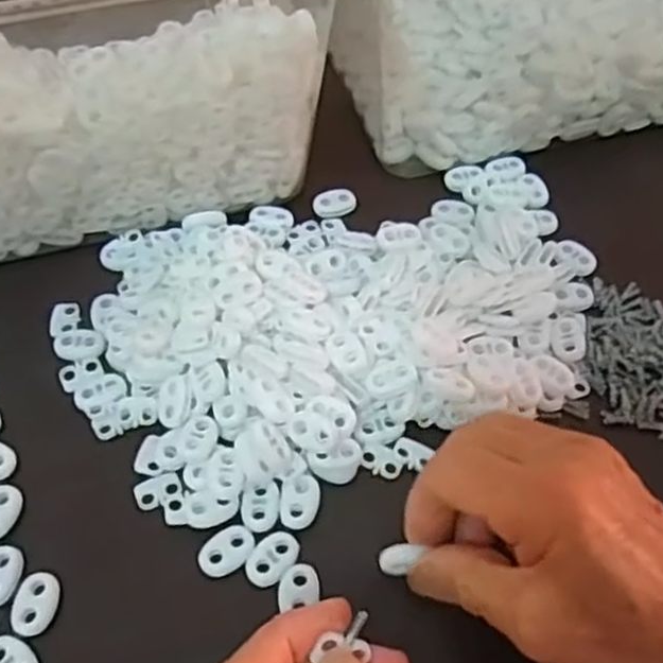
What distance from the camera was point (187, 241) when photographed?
0.381 m

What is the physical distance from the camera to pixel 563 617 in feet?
0.761

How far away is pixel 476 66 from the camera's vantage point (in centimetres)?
43.7

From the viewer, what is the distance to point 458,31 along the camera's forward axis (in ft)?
1.498

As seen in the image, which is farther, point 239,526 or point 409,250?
point 409,250

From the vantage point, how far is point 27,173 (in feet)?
1.135

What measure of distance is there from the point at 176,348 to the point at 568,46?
267 mm

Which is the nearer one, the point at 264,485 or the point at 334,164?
the point at 264,485

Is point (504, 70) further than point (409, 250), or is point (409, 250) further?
point (504, 70)

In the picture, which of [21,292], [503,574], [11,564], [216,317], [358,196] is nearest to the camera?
[503,574]

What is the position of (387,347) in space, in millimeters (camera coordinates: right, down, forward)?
(24, 7, 337)

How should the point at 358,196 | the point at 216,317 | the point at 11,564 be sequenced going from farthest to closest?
the point at 358,196
the point at 216,317
the point at 11,564

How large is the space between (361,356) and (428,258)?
71 millimetres

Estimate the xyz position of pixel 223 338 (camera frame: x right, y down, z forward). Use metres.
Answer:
(-0.046, 0.003, 0.337)

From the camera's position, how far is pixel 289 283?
353 mm

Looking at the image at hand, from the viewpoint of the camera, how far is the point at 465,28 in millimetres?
457

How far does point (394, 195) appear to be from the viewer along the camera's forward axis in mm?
420

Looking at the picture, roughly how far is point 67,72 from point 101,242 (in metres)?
0.084

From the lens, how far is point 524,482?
9.40 inches

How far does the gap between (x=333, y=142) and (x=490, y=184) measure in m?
0.090

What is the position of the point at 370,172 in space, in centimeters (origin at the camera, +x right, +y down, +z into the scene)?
(2.2, -8.7, 42.8)

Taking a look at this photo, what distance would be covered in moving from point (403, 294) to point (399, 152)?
0.109 m

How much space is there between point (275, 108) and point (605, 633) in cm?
25.3
